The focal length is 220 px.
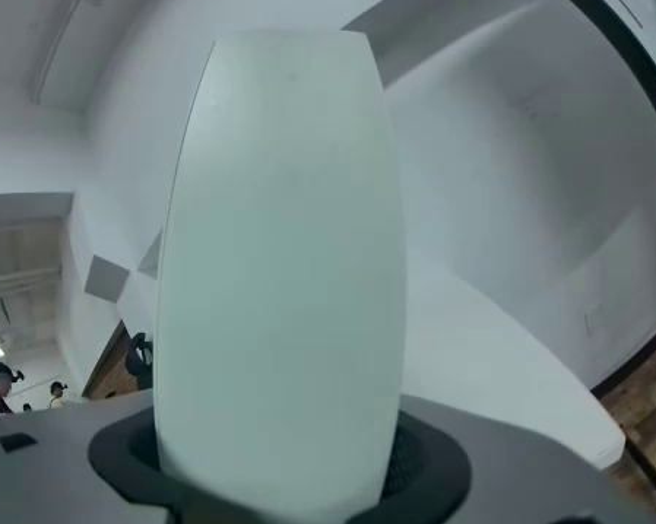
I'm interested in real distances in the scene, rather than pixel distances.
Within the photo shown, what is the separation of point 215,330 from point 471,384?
0.312 m

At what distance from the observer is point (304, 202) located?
70 millimetres

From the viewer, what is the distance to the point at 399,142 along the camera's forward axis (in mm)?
634

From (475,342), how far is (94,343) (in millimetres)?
2942

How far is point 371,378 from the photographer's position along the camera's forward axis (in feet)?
0.212

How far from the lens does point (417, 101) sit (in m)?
0.599

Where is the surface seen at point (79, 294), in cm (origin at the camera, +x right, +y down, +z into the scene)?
(-258.9, 31.6, 140.8)

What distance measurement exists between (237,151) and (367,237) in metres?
0.054

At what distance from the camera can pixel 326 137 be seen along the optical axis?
77 millimetres

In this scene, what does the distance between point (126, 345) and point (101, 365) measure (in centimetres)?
117.5

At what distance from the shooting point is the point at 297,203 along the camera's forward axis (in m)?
0.070

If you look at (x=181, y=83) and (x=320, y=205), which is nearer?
(x=320, y=205)

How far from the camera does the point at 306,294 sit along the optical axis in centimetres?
6.5

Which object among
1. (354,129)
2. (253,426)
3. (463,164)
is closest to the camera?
(253,426)

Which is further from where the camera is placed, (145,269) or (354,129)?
(145,269)

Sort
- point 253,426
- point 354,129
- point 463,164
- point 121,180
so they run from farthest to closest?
point 121,180, point 463,164, point 354,129, point 253,426

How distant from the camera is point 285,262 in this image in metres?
0.066

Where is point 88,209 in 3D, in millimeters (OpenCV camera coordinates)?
(-1265, -316, 747)

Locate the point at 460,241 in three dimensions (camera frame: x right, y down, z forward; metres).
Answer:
(0.392, -0.061, 0.626)

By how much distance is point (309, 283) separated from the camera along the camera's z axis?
6.6 centimetres

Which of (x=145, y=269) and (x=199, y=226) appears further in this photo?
(x=145, y=269)

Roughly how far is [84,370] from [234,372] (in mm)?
4325

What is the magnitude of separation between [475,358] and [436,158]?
55.7 cm
